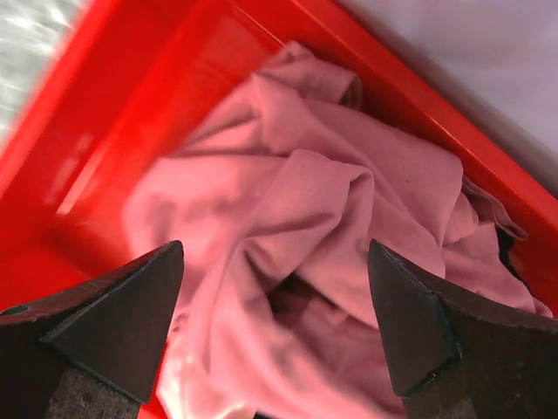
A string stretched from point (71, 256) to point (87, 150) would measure 9.3 cm.
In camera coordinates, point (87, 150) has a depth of 24.9 cm.
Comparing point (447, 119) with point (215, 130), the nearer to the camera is point (447, 119).
